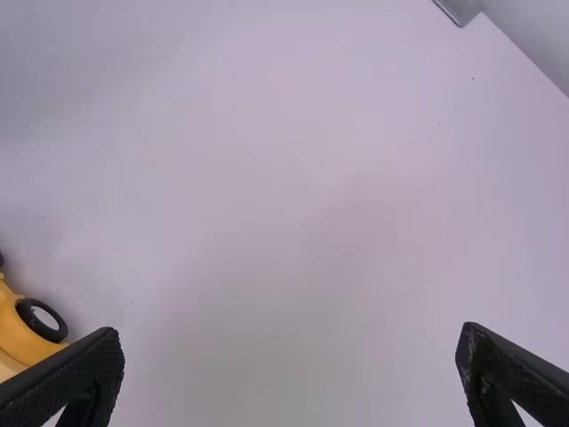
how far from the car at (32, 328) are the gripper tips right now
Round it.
~13cm.
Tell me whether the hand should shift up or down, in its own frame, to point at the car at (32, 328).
Down.
